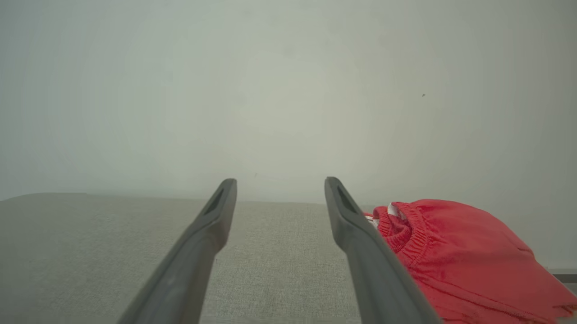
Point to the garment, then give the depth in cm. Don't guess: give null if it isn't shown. (464, 256), 21.1 cm
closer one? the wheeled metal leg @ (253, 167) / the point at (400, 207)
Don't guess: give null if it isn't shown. null
